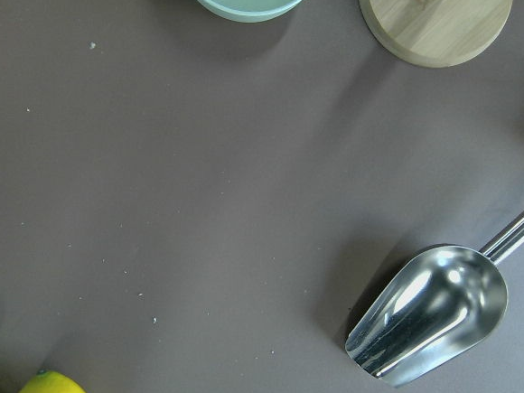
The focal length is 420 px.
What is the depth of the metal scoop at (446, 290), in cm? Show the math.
Real span ≈ 9.5 cm
Endpoints: (413, 257), (488, 333)
Apparent span = sqrt((488 - 413)^2 + (333 - 257)^2) = 107 px
Depth = focal length * real span / apparent span = 420 * 9.5 / 107 = 37.3 cm
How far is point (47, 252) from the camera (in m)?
0.378
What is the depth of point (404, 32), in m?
0.387
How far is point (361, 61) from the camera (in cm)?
39.4
